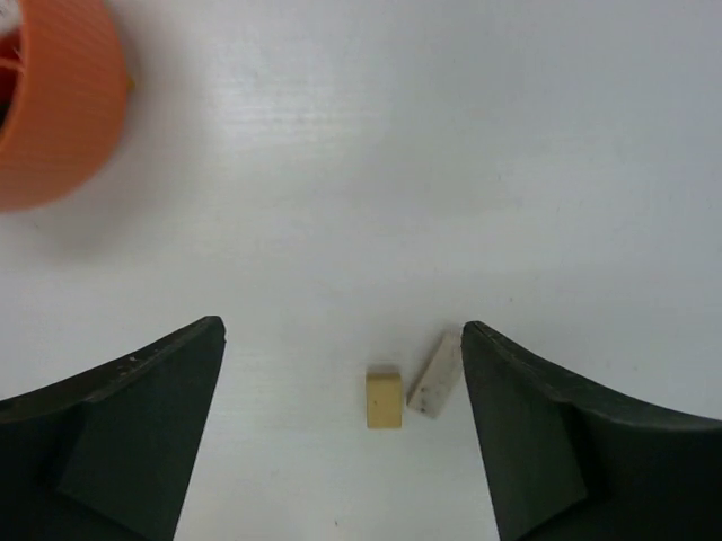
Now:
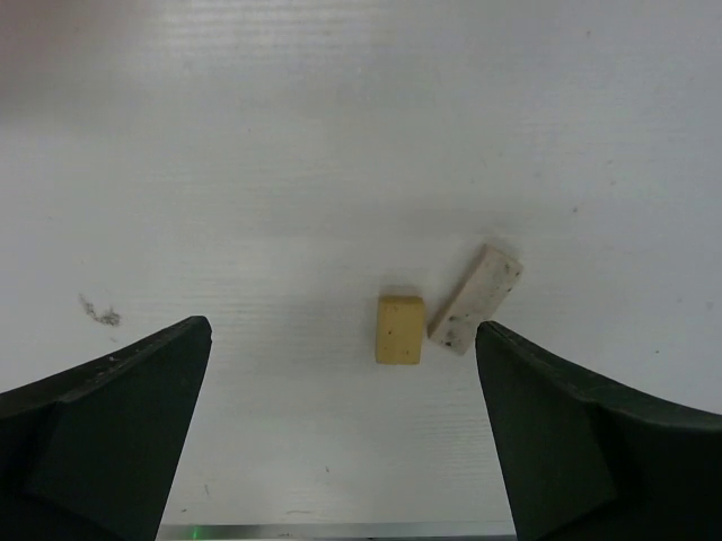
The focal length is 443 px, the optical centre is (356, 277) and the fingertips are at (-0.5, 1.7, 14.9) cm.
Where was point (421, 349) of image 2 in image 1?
[402, 416]
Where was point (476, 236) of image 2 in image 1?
[437, 323]
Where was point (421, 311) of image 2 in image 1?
[399, 385]
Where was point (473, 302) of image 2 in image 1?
[438, 376]
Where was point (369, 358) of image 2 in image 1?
[361, 425]
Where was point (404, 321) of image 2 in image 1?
[386, 394]
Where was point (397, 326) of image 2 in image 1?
[381, 397]
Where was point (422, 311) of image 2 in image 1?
[399, 385]
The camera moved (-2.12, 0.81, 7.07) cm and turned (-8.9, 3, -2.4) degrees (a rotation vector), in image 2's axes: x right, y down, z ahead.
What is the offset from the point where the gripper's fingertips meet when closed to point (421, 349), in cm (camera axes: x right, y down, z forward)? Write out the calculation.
In image 1: (402, 416)
Lens distortion: small
Without the rotation = (402, 416) rotated by (8.9, -3, 2.4) degrees = (373, 344)
Shift in x = 373 − 421 = -48 px
Pixels from centre = 373 − 356 = 17 px
Depth = (focal length × move right − pixels from centre × move ahead) / shift = (443 × (-2.12) − 17 × 7.07) / (-48) = (-939.16 − 120.19) / (-48) = -1059.35 / (-48) = 22.1 cm
Right of the camera = (x − centre x) × depth / focal length = (421 − 356) × 22.1 / 443 = 3.2 cm
Down from the camera = (y − centre y) × depth / focal length = (349 − 277) × 22.1 / 443 = 3.6 cm
Offset = (right, down, depth) − fingertips = (3.2, 3.6, 22.1) − (-0.5, 1.7, 14.9) = (3.7, 1.9, 7.2) cm
Between the fingers? no
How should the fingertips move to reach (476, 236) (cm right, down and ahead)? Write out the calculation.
In image 1: (437, 323)
Lens distortion: small
Without the rotation = (437, 323) rotated by (8.9, -3, 2.4) degrees = (412, 257)
Shift in x = 412 − 476 = -64 px
Pixels from centre = 412 − 356 = 56 px
Depth = (focal length × move right − pixels from centre × move ahead) / shift = (443 × (-2.12) − 56 × 7.07) / (-64) = (-939.16 − 395.92) / (-64) = -1335.08 / (-64) = 20.9 cm
Right of the camera = (x − centre x) × depth / focal length = (476 − 356) × 20.9 / 443 = 5.7 cm
Down from the camera = (y − centre y) × depth / focal length = (236 − 277) × 20.9 / 443 = -1.9 cm
Offset = (right, down, depth) − fingertips = (5.7, -1.9, 20.9) − (-0.5, 1.7, 14.9) = (6.2, -3.6, 6.0) cm
Between the fingers? no
